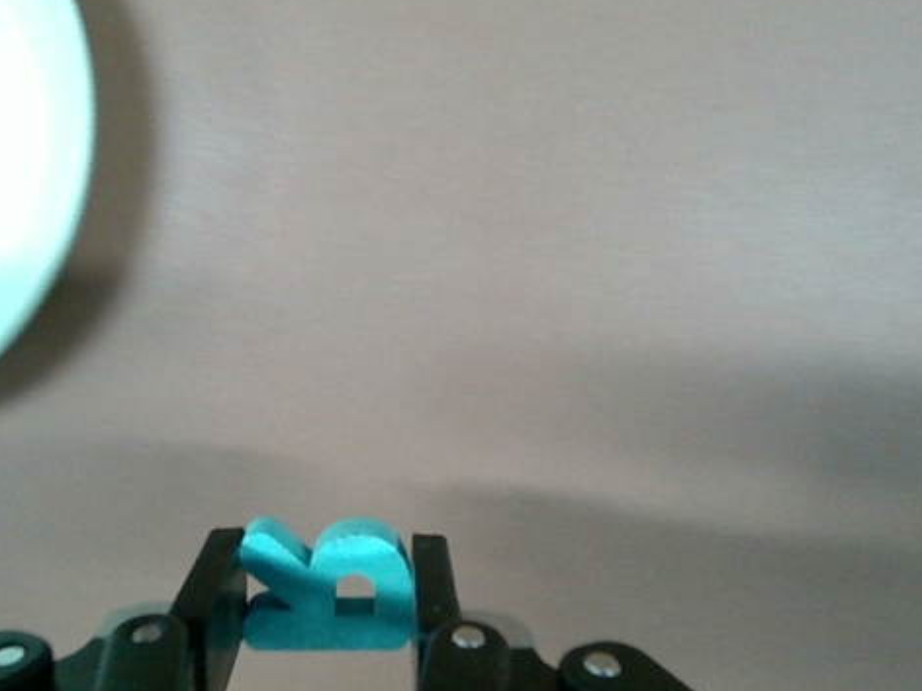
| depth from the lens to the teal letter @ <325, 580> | 0.145 meters |
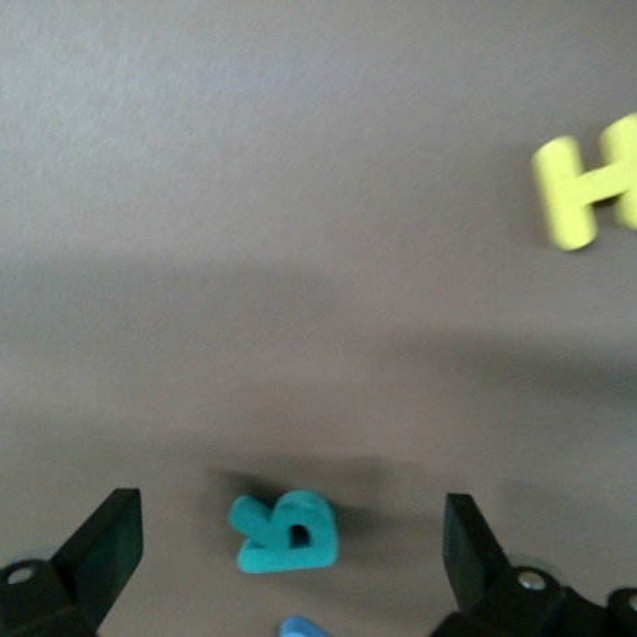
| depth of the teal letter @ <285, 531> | 0.172 meters |
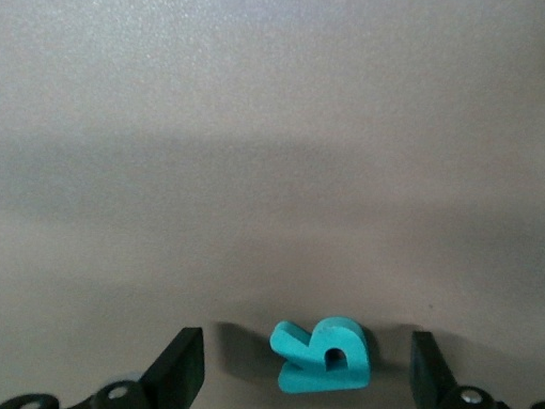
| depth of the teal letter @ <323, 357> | 0.147 meters |
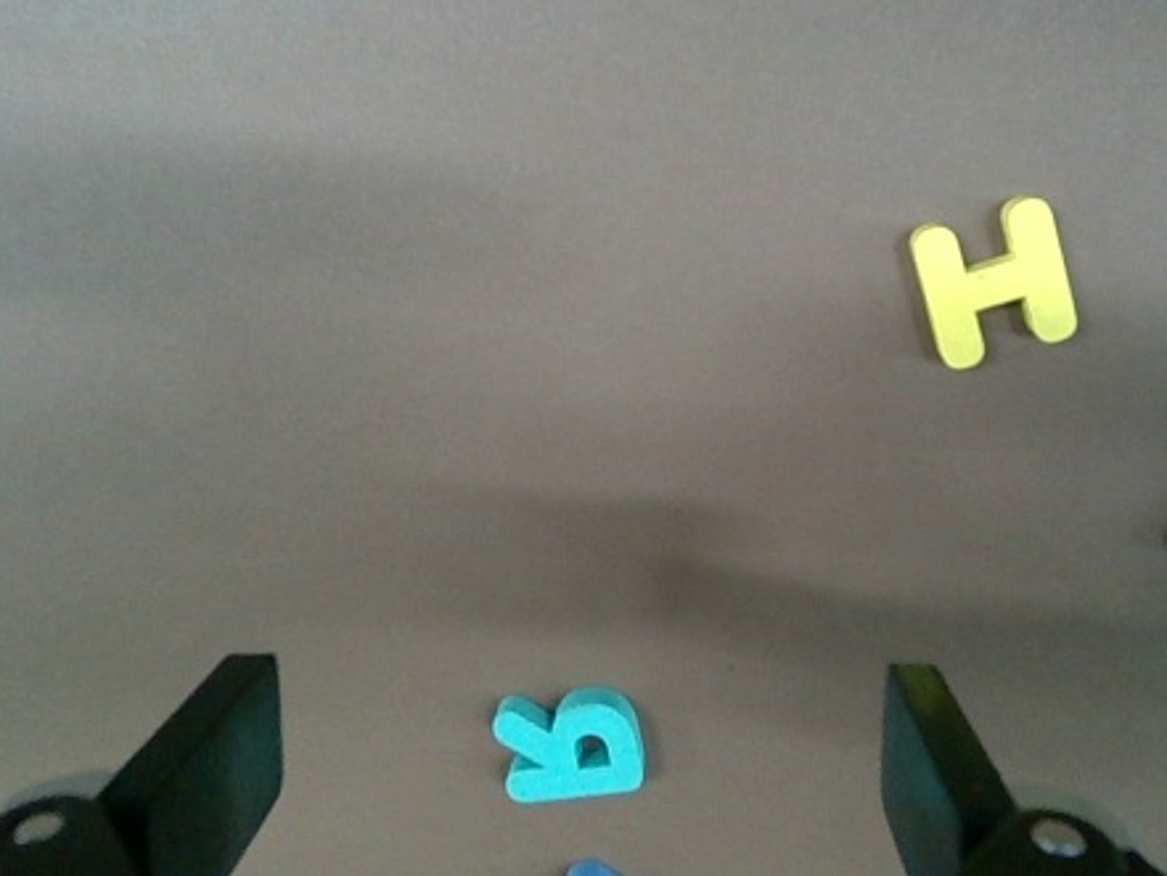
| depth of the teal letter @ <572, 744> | 0.248 meters |
